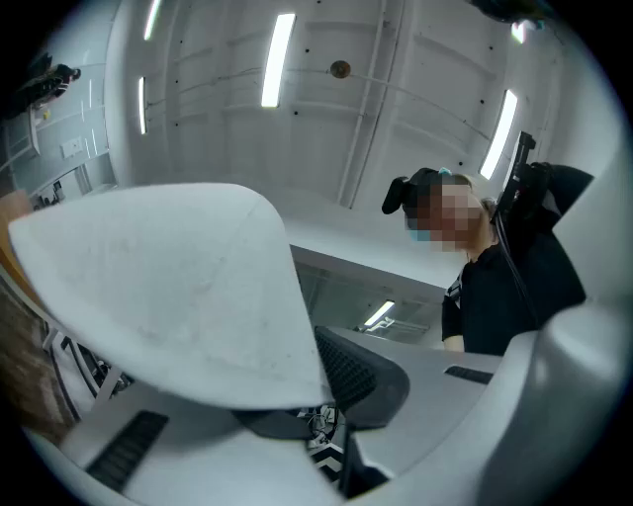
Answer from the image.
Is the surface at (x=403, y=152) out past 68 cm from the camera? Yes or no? yes
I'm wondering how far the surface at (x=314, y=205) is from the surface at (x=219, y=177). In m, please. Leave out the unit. 2.085
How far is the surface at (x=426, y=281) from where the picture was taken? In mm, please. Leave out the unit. 1480
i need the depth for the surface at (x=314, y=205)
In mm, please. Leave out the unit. 2263
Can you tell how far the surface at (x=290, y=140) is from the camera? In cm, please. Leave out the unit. 195.2
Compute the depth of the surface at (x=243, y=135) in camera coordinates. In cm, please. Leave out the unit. 201.1
